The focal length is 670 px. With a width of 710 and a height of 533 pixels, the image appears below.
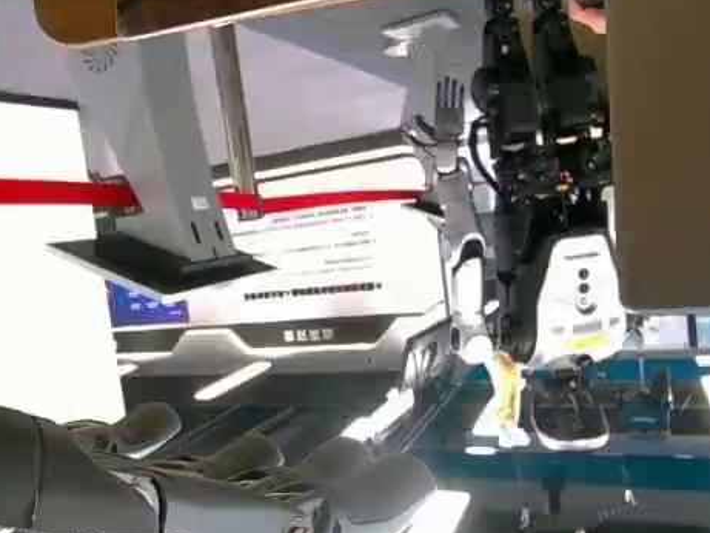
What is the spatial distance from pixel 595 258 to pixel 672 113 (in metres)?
1.86

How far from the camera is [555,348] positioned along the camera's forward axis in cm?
202.0

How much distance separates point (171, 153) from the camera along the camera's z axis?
4.567ft

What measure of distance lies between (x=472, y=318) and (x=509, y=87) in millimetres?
681

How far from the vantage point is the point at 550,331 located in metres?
2.02

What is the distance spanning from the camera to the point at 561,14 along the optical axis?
6.922 feet

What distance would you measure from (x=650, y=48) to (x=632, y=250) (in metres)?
0.07

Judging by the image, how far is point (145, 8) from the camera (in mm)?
123

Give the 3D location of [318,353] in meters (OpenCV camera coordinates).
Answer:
(-0.490, 1.096, 8.375)

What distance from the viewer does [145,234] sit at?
139.3 cm

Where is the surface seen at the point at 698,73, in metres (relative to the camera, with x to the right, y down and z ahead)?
(0.110, -0.063, 0.238)

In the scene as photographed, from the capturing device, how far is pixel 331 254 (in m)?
8.20

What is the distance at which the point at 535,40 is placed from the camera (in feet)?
6.92

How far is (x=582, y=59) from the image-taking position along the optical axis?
6.889ft

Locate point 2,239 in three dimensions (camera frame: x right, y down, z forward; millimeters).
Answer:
(-1817, -142, 3209)

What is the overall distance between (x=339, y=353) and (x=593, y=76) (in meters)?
6.46
